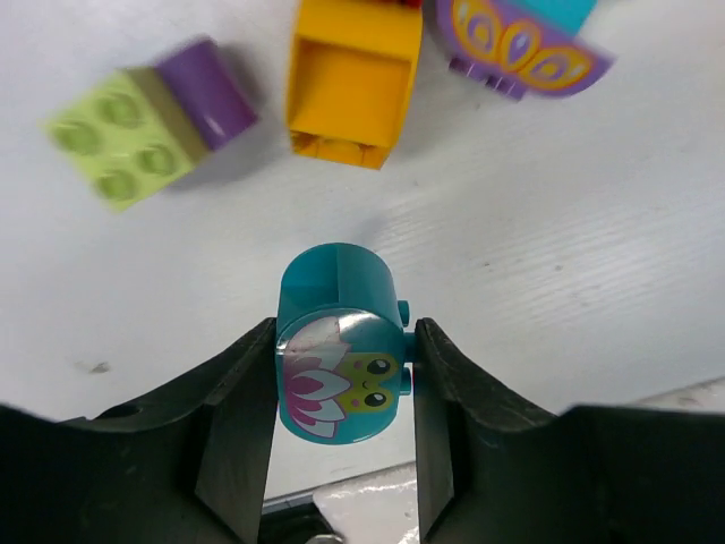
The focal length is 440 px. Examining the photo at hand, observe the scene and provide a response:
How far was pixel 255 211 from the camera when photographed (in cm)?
20.1

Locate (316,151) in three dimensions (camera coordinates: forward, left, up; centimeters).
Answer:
(15.1, 1.4, 4.3)

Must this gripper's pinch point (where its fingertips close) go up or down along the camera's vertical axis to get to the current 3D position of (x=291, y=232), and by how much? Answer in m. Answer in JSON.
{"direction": "up", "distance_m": 0.038}

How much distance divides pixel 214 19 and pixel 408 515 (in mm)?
312

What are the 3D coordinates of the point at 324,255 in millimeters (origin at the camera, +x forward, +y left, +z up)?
(148, 11, 8)

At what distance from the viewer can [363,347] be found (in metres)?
0.128

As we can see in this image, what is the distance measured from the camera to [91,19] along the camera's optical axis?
0.164 metres

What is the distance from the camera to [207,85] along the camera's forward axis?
145 millimetres

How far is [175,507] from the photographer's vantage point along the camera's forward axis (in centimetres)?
6.7

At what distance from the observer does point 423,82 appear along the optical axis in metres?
0.176

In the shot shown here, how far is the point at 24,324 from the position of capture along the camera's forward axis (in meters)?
0.229

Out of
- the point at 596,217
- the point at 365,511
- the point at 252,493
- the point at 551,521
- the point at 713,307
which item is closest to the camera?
the point at 551,521

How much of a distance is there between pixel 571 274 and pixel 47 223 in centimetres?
25.2

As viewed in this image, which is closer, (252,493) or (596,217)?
(252,493)

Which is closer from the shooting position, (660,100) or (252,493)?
(252,493)

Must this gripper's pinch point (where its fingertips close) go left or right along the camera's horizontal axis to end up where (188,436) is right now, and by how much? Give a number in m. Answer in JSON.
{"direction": "left", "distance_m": 0.021}

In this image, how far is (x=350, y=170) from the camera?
0.633 feet

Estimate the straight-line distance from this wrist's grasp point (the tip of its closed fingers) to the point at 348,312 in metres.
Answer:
0.028

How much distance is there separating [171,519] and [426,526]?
0.058m

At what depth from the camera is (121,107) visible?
125 mm

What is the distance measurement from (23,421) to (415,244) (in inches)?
7.15

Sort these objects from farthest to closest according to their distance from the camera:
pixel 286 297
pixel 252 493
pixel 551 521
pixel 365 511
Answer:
1. pixel 365 511
2. pixel 286 297
3. pixel 252 493
4. pixel 551 521

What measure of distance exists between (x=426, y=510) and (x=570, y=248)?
0.515ft

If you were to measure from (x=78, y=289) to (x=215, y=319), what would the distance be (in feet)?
0.225

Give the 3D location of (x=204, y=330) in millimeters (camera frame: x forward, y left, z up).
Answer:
(232, 81, -27)

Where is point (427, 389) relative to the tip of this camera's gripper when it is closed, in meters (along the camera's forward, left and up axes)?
(-0.051, -0.021, -0.008)

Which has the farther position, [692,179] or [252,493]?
[692,179]
